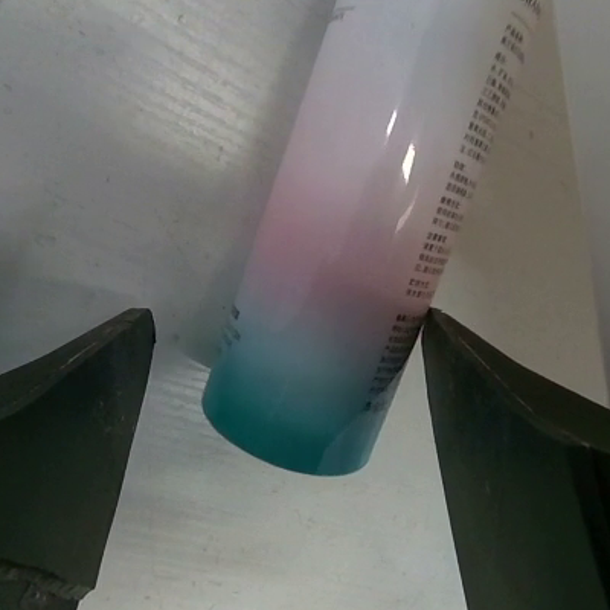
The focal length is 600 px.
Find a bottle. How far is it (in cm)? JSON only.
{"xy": [438, 8], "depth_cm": 11.7}
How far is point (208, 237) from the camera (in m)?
0.154
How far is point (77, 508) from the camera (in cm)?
10.5
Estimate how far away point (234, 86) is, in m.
0.146
